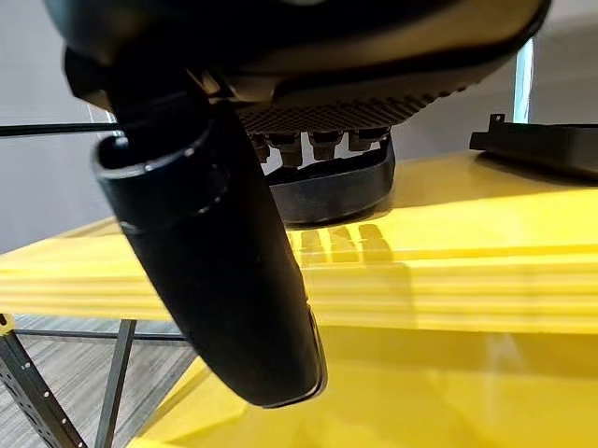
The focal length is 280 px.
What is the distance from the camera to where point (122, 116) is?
0.054m

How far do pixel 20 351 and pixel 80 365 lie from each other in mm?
849

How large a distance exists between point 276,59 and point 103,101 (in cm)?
3.4

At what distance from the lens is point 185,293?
0.064 m

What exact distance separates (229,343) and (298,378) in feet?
0.086

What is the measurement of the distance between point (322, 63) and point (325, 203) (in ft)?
0.559

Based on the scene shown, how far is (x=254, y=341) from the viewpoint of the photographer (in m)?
0.071

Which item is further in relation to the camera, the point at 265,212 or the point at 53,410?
the point at 53,410

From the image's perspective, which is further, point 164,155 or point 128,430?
point 128,430

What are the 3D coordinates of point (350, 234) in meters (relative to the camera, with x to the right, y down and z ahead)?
(0.037, 0.003, 0.199)

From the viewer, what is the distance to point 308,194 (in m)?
0.218

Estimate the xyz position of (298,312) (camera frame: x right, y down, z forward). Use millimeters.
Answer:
(0, 23, 78)

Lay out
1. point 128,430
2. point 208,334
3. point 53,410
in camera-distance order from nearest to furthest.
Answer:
1. point 208,334
2. point 53,410
3. point 128,430

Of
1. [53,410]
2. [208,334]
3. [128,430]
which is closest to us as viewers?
[208,334]

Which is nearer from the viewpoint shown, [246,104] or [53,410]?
[246,104]

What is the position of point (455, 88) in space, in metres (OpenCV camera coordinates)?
(0.033, -0.029, 0.059)

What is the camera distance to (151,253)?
0.060m

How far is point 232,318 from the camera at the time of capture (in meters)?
0.068

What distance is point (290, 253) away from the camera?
76 mm

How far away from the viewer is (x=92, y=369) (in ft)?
3.566

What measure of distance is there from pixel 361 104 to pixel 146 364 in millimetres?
1267

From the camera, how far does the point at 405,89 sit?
6.0cm

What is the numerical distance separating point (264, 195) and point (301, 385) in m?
0.059
